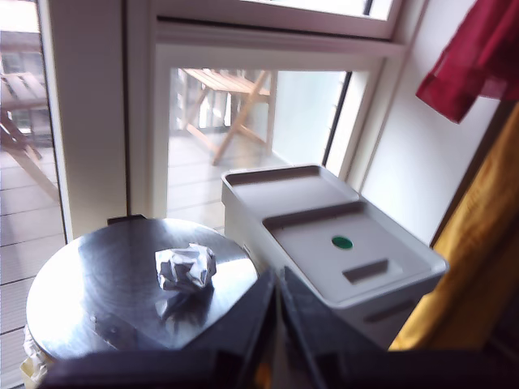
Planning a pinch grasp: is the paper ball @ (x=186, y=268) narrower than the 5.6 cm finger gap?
No
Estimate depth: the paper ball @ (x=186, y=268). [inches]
17.6 in
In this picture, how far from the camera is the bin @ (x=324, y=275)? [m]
0.517 m
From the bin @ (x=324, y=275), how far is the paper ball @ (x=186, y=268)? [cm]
19.4 cm
